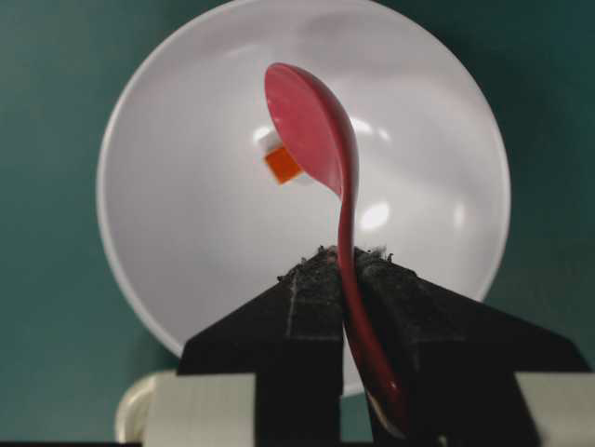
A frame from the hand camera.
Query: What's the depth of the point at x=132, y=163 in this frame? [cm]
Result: 24.1 centimetres, roughly.
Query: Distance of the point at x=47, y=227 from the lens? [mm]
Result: Close to 311 millimetres.
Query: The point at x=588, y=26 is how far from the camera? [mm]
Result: It's roughly 262 millimetres from the lens.
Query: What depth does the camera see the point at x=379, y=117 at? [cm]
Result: Estimated at 26.3 centimetres.
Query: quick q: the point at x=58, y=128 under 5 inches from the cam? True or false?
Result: false
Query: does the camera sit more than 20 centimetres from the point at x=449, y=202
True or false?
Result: true
